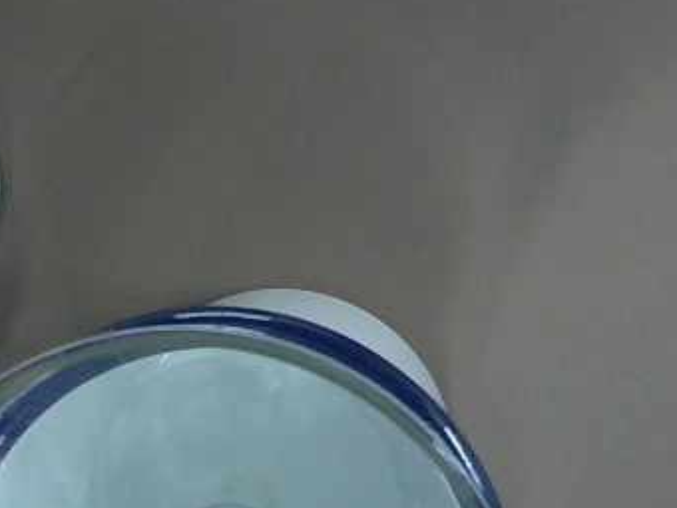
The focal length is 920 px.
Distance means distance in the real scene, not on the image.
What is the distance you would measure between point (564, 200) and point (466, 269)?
0.034 meters

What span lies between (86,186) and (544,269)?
0.134 m

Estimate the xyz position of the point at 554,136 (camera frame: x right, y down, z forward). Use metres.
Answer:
(0.061, -0.033, 0.259)

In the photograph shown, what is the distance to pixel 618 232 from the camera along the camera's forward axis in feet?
0.854

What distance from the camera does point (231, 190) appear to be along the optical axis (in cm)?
26.7

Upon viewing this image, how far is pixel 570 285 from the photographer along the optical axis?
0.262 m

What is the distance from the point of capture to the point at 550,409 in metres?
0.265

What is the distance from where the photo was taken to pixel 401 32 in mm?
260

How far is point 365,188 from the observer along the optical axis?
264 millimetres

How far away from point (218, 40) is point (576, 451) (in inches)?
6.12

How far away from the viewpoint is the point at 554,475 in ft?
0.875

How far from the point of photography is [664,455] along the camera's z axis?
0.264m

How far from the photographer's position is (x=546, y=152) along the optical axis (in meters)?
0.260

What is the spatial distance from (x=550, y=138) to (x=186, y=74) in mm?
106

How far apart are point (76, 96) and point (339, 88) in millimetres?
77

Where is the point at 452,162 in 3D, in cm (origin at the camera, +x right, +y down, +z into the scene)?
(3.3, -2.6, 26.2)

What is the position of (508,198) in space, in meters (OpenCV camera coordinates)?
(0.048, -0.016, 0.262)

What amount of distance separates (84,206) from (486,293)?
11.9 cm
